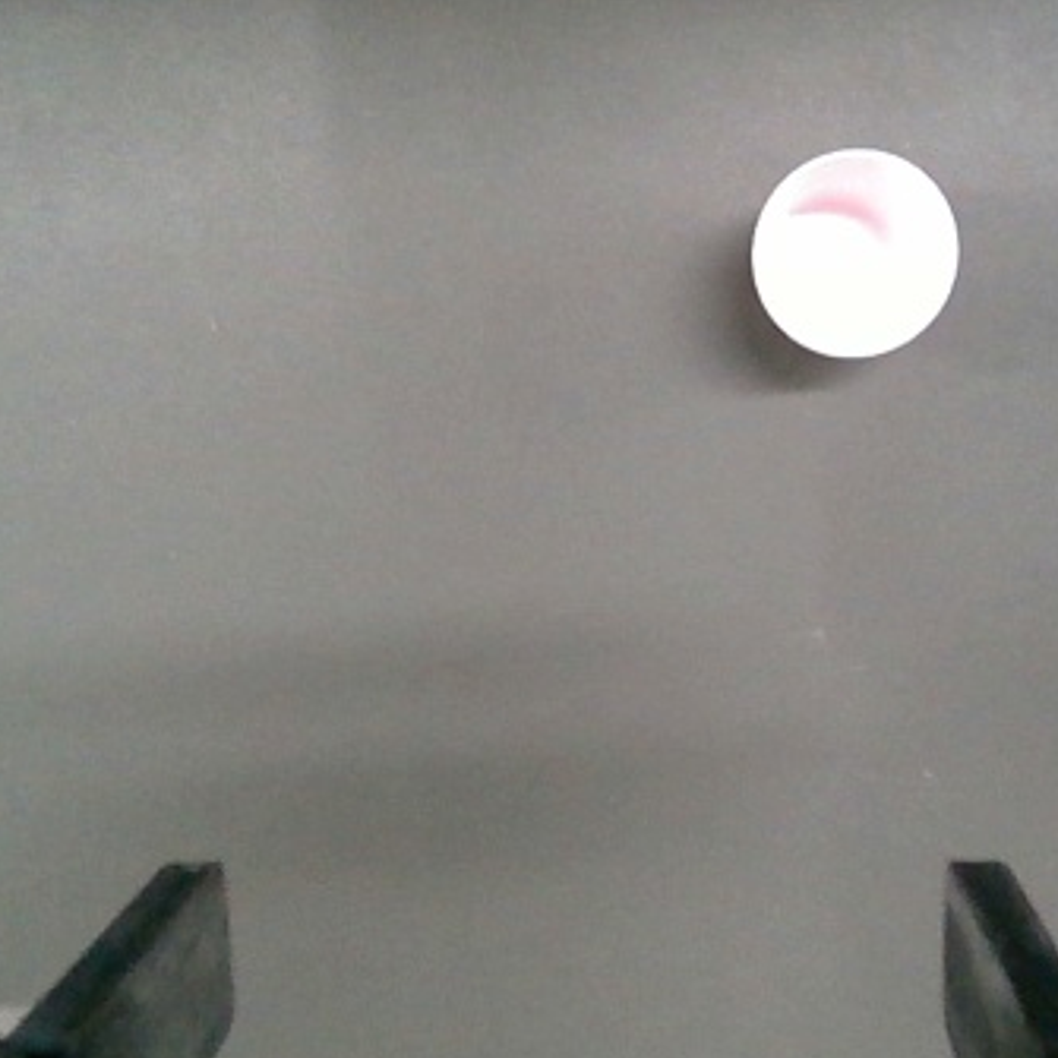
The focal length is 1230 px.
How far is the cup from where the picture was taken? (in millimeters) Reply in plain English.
The cup appears at a camera distance of 520mm.
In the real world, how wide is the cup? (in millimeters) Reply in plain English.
The width across the cup works out to 82mm.
